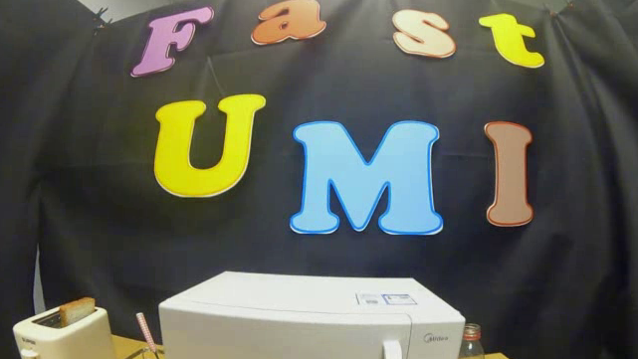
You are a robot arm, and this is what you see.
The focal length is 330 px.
What's the straight distance from pixel column 411, row 242 over to pixel column 323, row 310? (Unit: cm) Leave out the unit.
Answer:
39.3
More than 90 centimetres between the camera and pixel column 376, row 290?
Answer:
No.
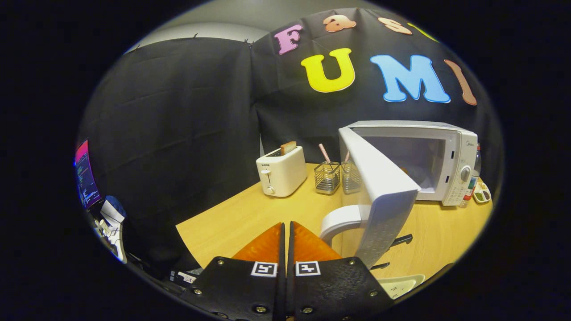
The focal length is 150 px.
What's the straight distance from pixel column 247, row 228 over to pixel column 283, row 169? (Unit: cm) Leave out the unit.
Answer:
24.0
More than 20 centimetres between the camera and pixel column 255, row 224?
Answer:
Yes.
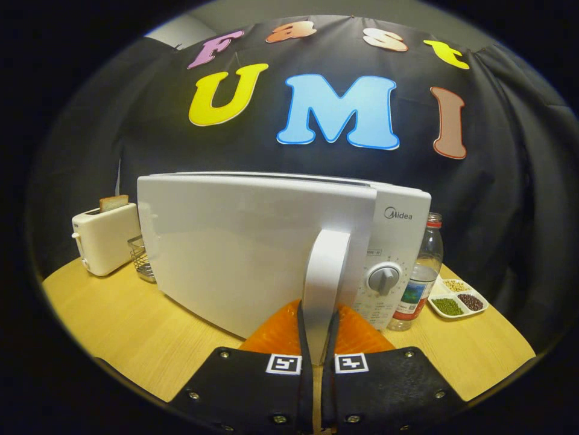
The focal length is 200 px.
What's the straight distance from pixel column 379, row 203 over to pixel column 274, row 126? (Unit: cm) Leave out the unit.
Answer:
49.4
More than 30 centimetres between the camera and pixel column 414, row 135?
Answer:
Yes.
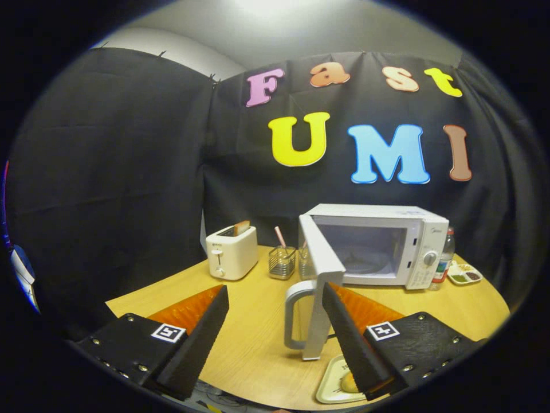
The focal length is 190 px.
What's the straight distance from pixel column 405, row 237 over to pixel column 308, row 82? (Unit: cm) Leave out the unit.
Answer:
96.6
More than 60 centimetres between the camera and pixel column 192, row 134?
Answer:
Yes.
